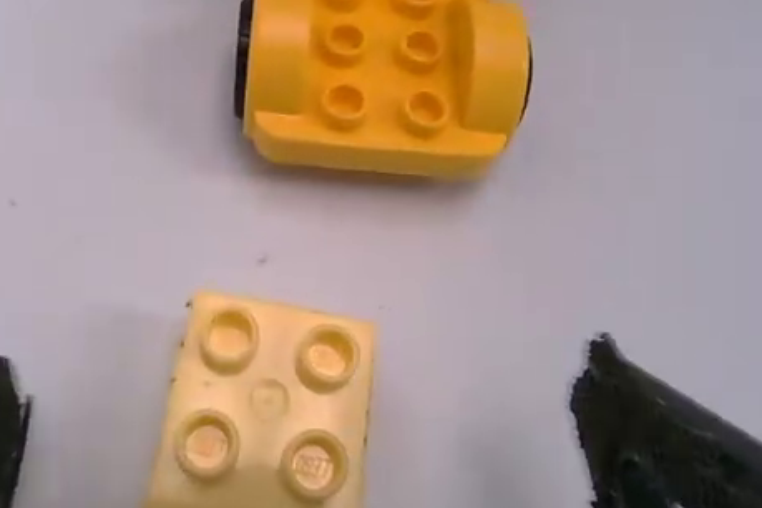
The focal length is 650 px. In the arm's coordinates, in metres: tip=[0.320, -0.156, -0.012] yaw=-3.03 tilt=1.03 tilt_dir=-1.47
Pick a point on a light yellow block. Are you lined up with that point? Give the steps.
Light yellow block: pixel (258, 472)
Spot straight below the gripper: (287, 405)
Error right in the image: about -0.004 m
Error up in the image: about -0.010 m
Image right, in the arm's axes = (cos(yaw), sin(yaw)) = (cos(-3.03), sin(-3.03)) = (-0.994, -0.111)
Image up, in the arm's axes = (-sin(yaw), cos(yaw)) = (0.111, -0.994)
Move = error right * image right + error up * image up = -0.004 * (-0.994, -0.111) + (-0.010) * (0.111, -0.994) = (0.003, 0.010) m
Target = tip + move = (0.320, -0.156) + (0.003, 0.010) = (0.323, -0.146) m
Length of the move = sqrt(0.003^2 + 0.010^2) = 0.010 m
Lined up (within 0.02 m)? 0.010 < 0.02, so yes
